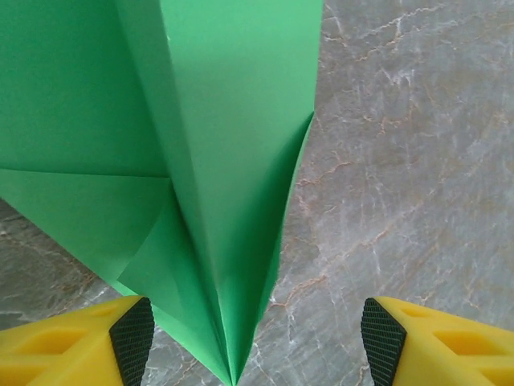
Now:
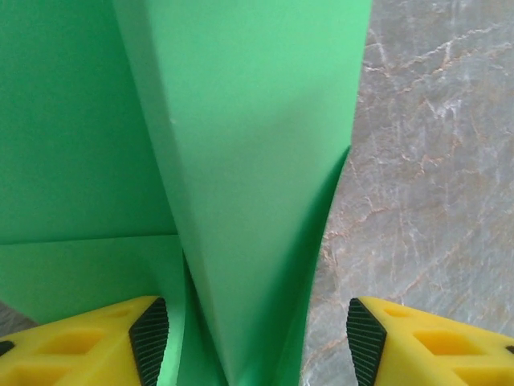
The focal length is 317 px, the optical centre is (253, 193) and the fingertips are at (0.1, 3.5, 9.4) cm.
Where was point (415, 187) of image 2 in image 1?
[378, 145]
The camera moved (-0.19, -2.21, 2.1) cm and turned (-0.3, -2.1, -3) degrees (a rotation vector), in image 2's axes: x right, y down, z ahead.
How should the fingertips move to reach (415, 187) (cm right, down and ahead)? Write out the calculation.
Match in image 1: (378, 145)
Lens distortion: small
Without the rotation = (378, 145) rotated by (0.3, 2.1, 3) degrees = (394, 150)
Shift in y = 150 - 187 = -37 px
Pixels from centre = 150 - 193 = -43 px
Depth = (focal length × move down - pixels from centre × move ahead) / shift = (317 × (-2.21) - (-43) × 2.1) / (-37) = (-700.57 - (-90.3)) / (-37) = -610.27 / (-37) = 16.5 cm
Right of the camera = (x - centre x) × depth / focal length = (415 - 253) × 16.5 / 317 = 8.4 cm
Down from the camera = (y - centre y) × depth / focal length = (187 - 193) × 16.5 / 317 = -0.3 cm
From the fingertips = (right, down, depth) - fingertips = (8.4, -0.3, 16.5) - (0.1, 3.5, 9.4) = (8.3, -3.8, 7.1) cm
If I closed now, would that point be between the fingertips? no
